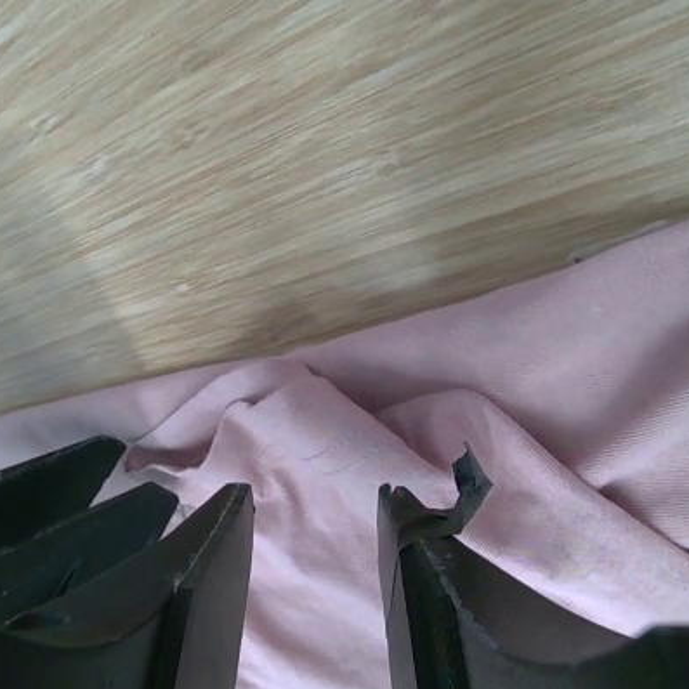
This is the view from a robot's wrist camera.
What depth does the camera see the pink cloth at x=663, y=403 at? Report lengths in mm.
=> 143 millimeters
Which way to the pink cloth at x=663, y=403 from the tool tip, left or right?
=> Right
